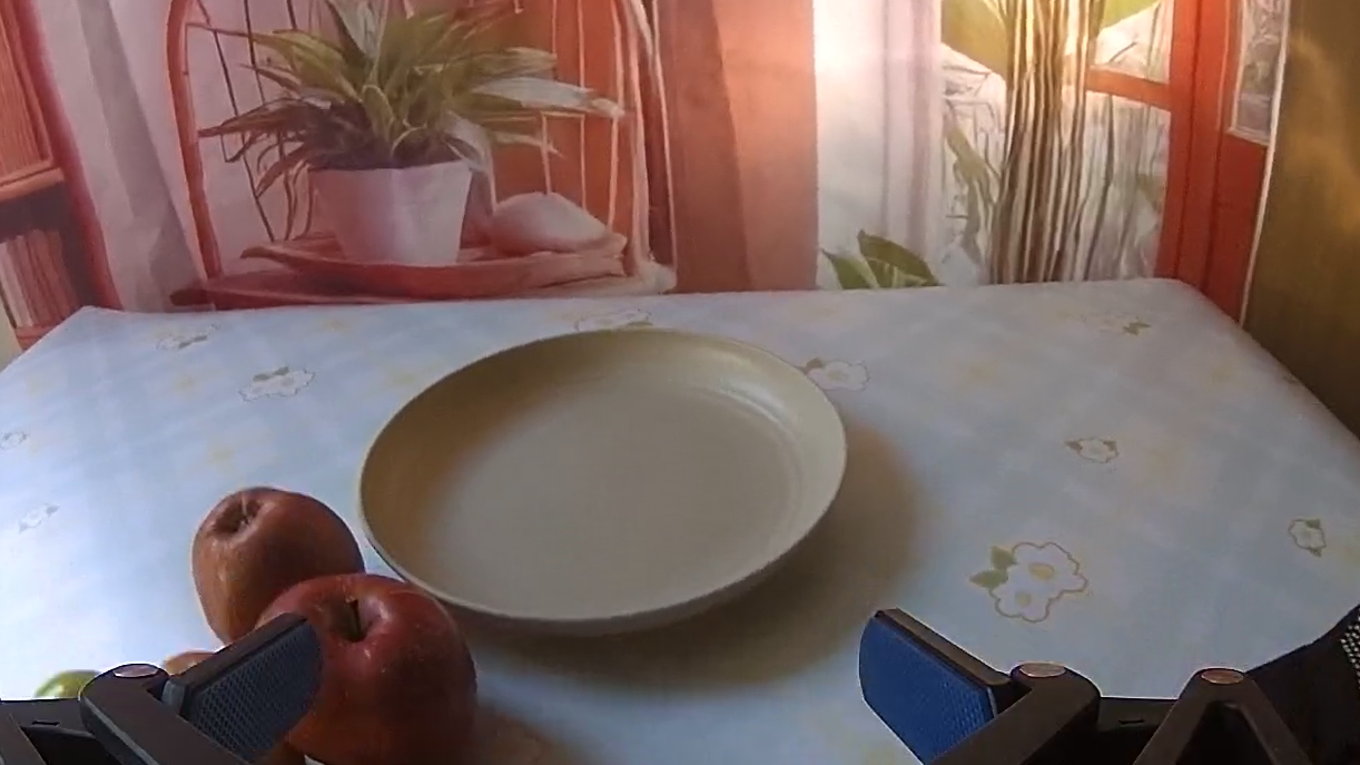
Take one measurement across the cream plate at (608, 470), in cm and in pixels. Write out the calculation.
Real size ≈ 18.9 cm
Edge pixels: (359, 508), (846, 454)
Apparent size = √((846 - 359)² + (508 - 454)²) = 490 px
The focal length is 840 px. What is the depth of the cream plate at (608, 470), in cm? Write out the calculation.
Distance from the camera = focal length × real size / apparent size = 840 × 18.9 / 490 = 32.4 cm
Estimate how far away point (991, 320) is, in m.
0.445
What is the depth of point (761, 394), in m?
0.367
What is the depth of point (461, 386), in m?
0.390
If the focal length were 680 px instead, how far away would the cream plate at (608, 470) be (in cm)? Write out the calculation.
Distance from the camera = focal length × real size / apparent size = 680 × 18.9 / 490 = 26.2 cm
